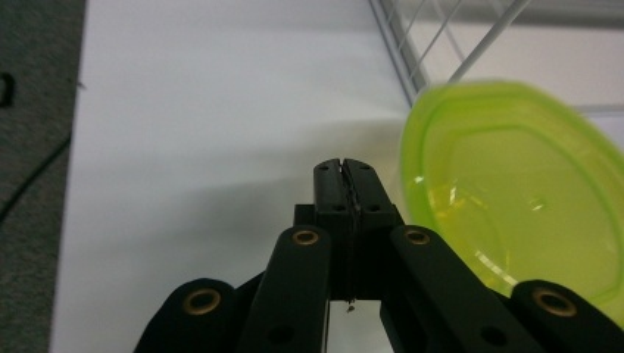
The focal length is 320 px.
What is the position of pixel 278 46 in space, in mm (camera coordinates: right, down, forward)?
(-20, -80, 196)

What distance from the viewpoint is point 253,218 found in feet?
0.48

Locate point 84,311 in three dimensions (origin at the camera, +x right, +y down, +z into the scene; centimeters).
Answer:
(-8.3, 5.0, 11.6)

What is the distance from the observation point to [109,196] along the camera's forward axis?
13.6 centimetres

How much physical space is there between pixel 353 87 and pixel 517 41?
0.446 ft

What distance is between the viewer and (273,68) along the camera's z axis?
0.19 metres

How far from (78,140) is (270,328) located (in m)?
0.14

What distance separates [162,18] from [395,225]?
0.606ft

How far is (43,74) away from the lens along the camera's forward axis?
2.845 feet

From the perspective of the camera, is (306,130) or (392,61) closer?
(306,130)

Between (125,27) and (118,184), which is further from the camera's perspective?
(125,27)

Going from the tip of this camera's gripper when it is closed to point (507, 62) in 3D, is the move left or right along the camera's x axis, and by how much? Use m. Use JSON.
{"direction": "right", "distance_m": 0.124}

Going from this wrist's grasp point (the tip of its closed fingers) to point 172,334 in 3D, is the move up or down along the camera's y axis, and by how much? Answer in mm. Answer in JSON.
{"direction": "down", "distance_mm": 19}

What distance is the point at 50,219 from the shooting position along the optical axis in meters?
0.73

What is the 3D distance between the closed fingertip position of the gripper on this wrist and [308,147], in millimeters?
62

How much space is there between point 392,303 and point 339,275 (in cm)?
1.4

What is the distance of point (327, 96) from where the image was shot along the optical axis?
188 millimetres

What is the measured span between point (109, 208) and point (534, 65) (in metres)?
0.28

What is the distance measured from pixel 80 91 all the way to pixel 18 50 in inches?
41.48

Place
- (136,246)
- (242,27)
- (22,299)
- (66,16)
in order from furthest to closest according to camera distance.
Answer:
(66,16)
(22,299)
(242,27)
(136,246)

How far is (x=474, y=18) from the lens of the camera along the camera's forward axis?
0.23 metres

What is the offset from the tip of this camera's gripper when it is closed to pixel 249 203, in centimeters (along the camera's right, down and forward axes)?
(-3.9, 0.6, 3.6)

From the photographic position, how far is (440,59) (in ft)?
0.67

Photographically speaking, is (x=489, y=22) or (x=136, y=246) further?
(x=489, y=22)

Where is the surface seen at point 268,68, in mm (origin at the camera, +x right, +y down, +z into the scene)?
(-25, -63, 187)

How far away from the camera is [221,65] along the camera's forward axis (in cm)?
18.0

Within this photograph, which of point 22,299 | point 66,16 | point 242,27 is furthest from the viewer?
point 66,16
